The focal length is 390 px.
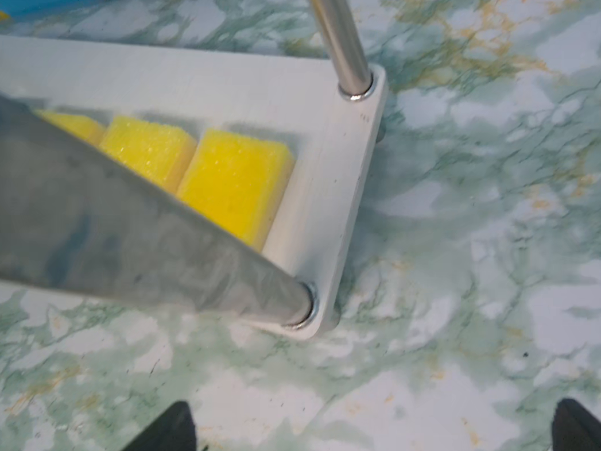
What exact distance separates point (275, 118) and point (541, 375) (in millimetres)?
260

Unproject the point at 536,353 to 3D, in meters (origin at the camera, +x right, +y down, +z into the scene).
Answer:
(0.164, 0.084, 0.248)

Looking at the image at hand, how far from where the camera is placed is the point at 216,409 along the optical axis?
32.7cm

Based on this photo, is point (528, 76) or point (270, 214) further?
point (528, 76)

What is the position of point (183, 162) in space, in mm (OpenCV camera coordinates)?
(-83, -46, 307)

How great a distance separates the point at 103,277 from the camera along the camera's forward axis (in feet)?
0.39

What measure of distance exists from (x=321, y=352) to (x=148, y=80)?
27.2 centimetres

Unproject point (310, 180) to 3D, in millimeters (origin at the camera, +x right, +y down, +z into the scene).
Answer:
(10, -31, 279)

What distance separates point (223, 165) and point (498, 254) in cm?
21.2

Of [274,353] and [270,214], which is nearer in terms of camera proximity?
[270,214]

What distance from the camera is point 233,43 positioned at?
444mm

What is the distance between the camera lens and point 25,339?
16.54 inches

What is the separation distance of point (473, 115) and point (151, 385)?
1.138 ft

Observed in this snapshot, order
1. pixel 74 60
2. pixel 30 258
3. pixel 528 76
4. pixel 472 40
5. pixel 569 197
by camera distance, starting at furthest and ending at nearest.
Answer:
pixel 74 60 → pixel 472 40 → pixel 528 76 → pixel 569 197 → pixel 30 258

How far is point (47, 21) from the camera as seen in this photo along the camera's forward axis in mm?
580

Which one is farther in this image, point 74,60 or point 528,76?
point 74,60

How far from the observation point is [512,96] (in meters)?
0.30

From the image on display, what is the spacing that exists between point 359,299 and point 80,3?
0.57m

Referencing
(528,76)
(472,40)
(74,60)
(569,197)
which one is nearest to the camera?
(569,197)

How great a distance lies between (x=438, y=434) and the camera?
0.851ft

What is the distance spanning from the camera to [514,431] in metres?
0.24

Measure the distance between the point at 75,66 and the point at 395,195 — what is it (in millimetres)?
334

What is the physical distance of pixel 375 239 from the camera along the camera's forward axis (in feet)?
1.03
